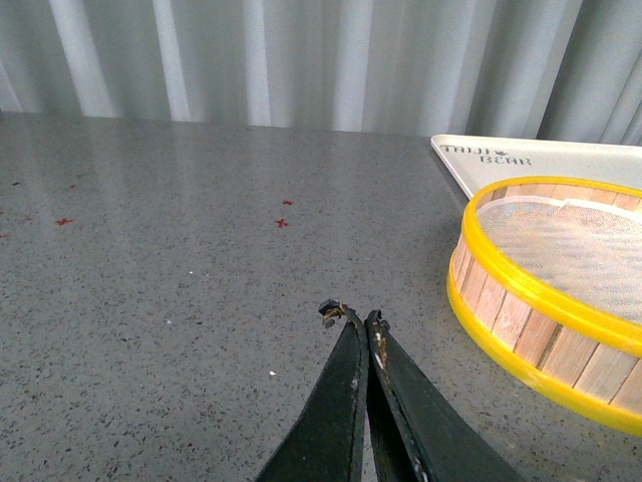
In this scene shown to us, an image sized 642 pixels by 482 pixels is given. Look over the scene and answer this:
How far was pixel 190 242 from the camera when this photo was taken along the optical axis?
35.9 centimetres

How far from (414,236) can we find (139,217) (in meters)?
0.271

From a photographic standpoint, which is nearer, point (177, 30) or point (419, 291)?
point (419, 291)

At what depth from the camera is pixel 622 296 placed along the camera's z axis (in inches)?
10.99

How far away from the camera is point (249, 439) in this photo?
0.664 feet

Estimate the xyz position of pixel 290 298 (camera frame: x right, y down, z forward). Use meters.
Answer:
(-0.022, 0.038, 0.298)

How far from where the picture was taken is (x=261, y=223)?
0.397 meters

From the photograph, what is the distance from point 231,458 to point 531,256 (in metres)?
0.257

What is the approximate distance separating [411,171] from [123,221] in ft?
1.191

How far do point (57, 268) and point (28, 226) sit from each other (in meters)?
0.090

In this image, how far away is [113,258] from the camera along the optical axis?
0.332 metres

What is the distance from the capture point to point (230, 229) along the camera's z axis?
384 mm

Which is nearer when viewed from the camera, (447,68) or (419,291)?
(419,291)

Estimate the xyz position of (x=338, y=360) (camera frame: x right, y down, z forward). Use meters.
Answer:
(0.004, 0.023, 0.080)

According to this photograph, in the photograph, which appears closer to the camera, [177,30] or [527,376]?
[527,376]

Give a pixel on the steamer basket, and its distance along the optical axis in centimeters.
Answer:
(522, 321), 23.1 centimeters

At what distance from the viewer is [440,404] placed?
0.069 meters

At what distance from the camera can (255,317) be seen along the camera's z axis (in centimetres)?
27.8
